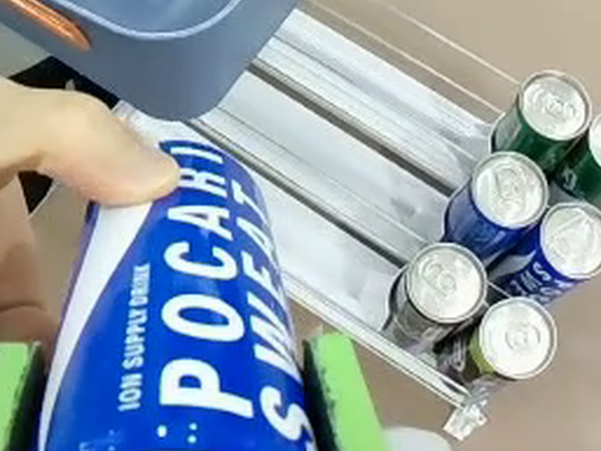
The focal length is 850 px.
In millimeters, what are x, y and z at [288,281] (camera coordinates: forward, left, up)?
(644, 8, -43)

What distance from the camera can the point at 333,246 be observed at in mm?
655

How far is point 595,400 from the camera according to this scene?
0.642 metres

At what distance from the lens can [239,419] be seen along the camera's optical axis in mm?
118

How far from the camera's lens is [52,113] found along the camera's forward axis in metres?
0.204

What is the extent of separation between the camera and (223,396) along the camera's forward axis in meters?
0.121

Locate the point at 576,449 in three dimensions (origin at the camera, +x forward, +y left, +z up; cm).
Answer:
(62.9, -22.0, -17.9)

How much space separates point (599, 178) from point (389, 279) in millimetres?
178

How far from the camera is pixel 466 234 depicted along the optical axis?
576 mm

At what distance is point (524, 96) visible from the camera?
558 millimetres

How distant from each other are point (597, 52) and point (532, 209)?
0.916 feet

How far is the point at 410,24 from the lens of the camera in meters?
0.728

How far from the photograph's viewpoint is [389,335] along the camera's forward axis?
0.622m

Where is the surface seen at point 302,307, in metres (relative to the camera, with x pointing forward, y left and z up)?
(0.645, -0.003, -0.063)
